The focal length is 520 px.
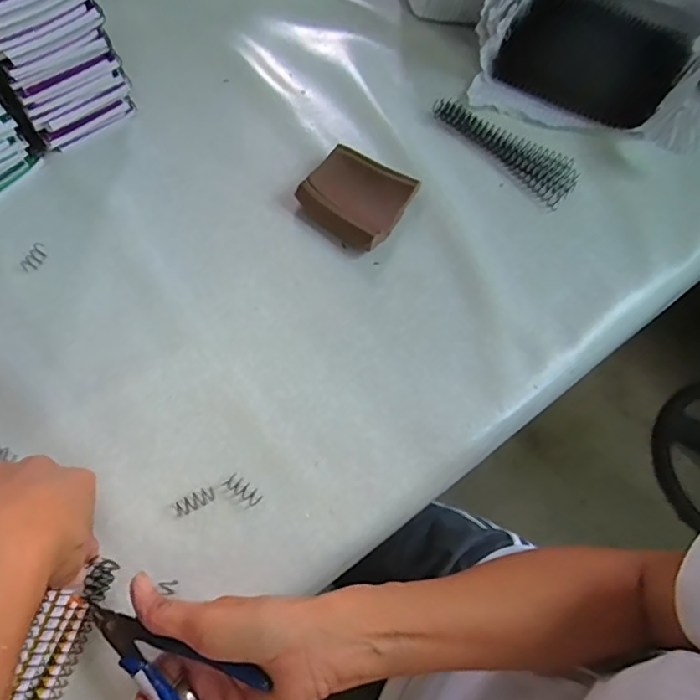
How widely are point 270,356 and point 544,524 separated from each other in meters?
1.130

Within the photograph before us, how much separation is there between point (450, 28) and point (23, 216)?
0.486 meters

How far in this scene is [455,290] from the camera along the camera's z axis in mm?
458

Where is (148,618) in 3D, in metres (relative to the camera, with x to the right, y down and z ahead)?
(-0.118, 0.157, 0.298)

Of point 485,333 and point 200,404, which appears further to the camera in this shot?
point 485,333

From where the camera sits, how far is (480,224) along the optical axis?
0.491m

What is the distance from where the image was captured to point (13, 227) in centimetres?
45.4

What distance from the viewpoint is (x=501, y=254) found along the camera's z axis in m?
0.483

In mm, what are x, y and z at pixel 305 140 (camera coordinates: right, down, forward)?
(-45, -207, 519)

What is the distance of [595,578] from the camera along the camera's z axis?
335mm

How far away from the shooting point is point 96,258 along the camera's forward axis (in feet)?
1.476

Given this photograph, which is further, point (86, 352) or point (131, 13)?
point (131, 13)

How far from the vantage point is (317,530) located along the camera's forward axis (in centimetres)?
37.2

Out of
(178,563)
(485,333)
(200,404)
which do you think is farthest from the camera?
(485,333)

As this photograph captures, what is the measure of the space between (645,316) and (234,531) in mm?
393

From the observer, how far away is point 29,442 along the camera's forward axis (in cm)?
38.1

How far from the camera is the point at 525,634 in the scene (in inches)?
12.61

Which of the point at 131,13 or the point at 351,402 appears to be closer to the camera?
the point at 351,402

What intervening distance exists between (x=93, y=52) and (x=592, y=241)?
1.555 feet

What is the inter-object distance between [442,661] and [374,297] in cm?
27.4

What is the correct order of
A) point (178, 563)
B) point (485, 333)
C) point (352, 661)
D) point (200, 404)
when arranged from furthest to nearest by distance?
1. point (485, 333)
2. point (200, 404)
3. point (178, 563)
4. point (352, 661)

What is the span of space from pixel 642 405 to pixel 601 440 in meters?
0.320

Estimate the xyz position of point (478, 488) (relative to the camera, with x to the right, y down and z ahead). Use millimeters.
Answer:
(327, 353, 1332)
